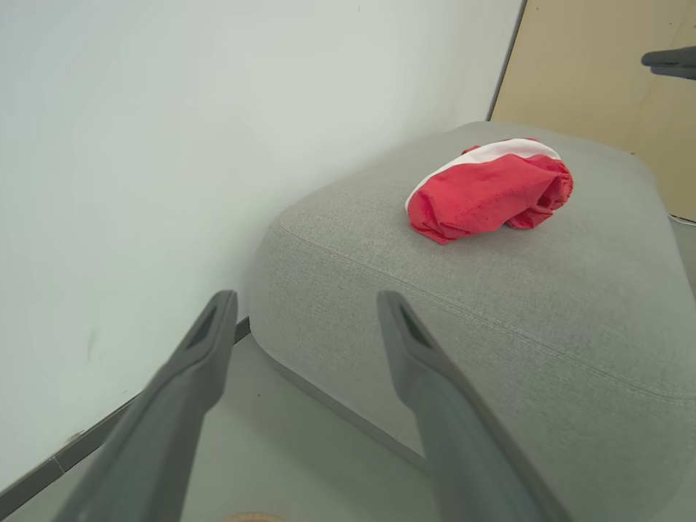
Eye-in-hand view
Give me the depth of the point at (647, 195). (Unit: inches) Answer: 26.8in
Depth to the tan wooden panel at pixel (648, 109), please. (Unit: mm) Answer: 1417mm
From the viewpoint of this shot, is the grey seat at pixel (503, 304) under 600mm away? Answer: yes
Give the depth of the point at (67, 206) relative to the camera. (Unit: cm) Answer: 35.0cm
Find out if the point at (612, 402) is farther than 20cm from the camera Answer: yes
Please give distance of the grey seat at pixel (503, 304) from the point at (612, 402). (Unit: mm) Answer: 123mm
